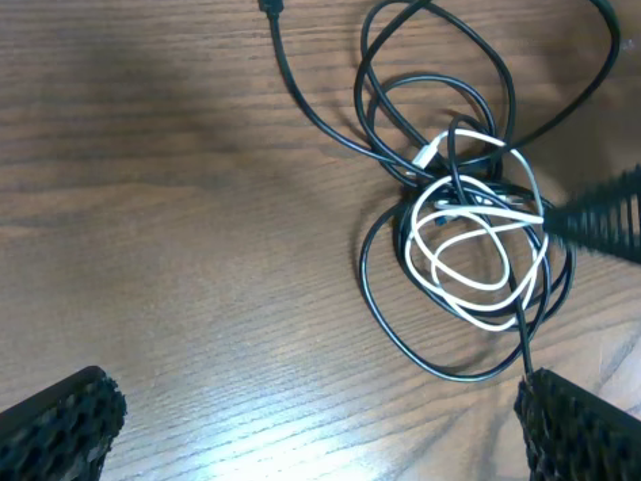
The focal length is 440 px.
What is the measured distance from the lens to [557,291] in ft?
1.071

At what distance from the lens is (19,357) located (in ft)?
0.721

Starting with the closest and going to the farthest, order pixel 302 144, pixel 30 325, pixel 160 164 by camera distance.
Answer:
pixel 30 325 < pixel 160 164 < pixel 302 144

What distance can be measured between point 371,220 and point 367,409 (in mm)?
119

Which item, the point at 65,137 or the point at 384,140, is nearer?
the point at 65,137

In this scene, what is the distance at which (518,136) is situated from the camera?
13.23 inches

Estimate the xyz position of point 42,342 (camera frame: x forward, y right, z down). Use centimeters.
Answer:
(22.4, -14.2, 5.2)

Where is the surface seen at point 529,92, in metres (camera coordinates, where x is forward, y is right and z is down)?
(0.345, 0.165, -0.117)

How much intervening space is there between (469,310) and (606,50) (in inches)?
10.73

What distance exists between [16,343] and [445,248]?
0.844 ft

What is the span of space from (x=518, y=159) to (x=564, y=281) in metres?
0.097

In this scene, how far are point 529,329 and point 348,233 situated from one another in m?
0.147

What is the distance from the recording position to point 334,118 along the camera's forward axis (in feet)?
0.954

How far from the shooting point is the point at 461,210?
0.962ft

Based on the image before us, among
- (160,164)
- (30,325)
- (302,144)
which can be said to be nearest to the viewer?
(30,325)

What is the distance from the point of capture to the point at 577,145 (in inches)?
13.92

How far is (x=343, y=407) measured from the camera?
0.267 metres

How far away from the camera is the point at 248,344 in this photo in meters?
0.255

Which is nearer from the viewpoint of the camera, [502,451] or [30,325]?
[30,325]

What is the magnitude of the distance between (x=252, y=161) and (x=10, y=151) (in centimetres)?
12.9

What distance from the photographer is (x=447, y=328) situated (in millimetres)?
295

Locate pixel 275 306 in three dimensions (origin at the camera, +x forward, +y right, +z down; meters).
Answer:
(0.262, -0.027, 0.039)

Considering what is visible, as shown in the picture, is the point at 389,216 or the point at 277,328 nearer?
the point at 277,328
